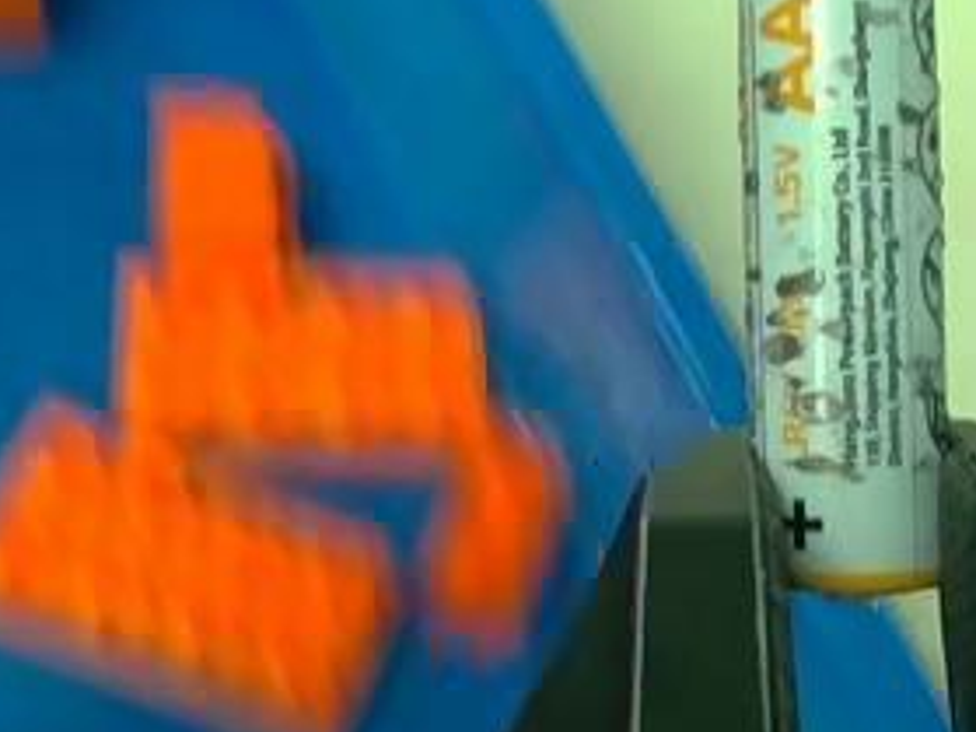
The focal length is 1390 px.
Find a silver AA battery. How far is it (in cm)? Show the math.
Position in the image: (834, 292)
Edge pixels: (747, 246), (943, 240)
Apparent size = sqrt((943 - 747)^2 + (246 - 240)^2) = 196 px
Physical size ≈ 1.4 cm
Depth = focal length * physical size / apparent size = 1390 * 1.4 / 196 = 9.9 cm
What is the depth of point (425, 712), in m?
0.225
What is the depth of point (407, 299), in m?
0.248
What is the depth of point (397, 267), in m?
0.259
